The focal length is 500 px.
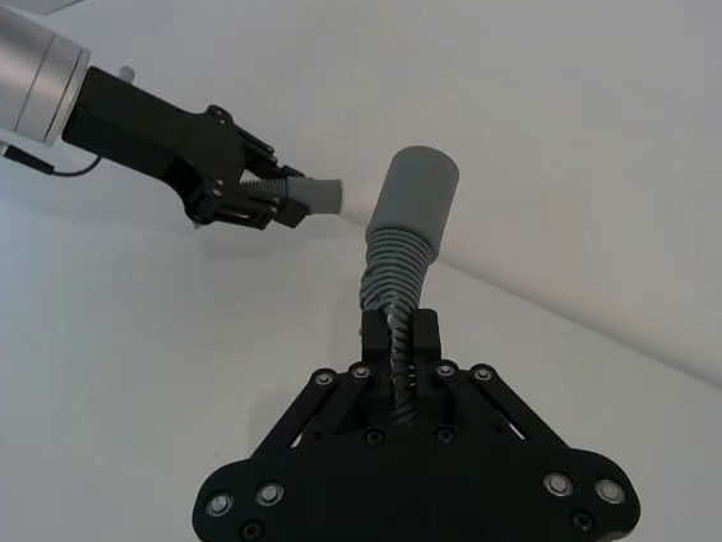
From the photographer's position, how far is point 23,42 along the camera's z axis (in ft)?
0.735

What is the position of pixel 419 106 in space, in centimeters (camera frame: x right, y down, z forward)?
(3.9, -11.2, 33.7)

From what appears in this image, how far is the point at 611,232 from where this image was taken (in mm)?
314

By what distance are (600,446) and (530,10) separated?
0.827 feet

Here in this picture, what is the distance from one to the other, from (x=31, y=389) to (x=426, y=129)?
0.283 m

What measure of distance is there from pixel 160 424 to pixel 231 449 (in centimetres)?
4.1

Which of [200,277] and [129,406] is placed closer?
[129,406]

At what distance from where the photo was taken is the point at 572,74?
27.3 centimetres

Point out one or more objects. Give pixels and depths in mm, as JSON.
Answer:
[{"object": "wide cuff", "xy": [415, 204], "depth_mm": 182}, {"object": "pipe", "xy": [394, 274], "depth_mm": 175}]

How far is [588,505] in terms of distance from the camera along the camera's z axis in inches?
3.90

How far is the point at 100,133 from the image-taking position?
0.814 feet

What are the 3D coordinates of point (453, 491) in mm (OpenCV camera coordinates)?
(19, 45, 102)

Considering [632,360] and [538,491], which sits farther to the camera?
[632,360]

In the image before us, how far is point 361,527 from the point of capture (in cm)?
9.6

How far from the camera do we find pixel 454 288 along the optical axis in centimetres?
37.7

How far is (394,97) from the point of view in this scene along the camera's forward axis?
1.124 ft

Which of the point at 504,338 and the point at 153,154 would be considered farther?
the point at 504,338

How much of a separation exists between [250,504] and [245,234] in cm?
30.2
